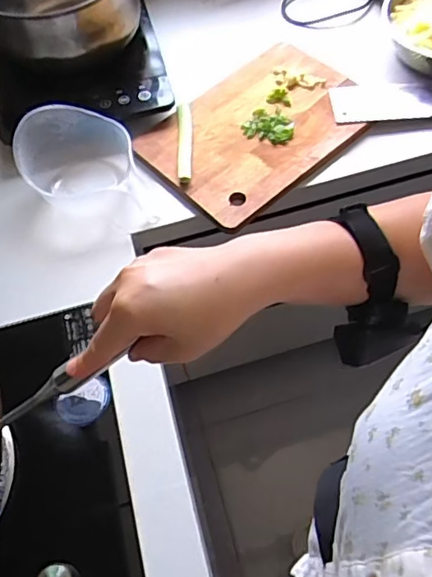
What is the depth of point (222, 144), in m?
0.864
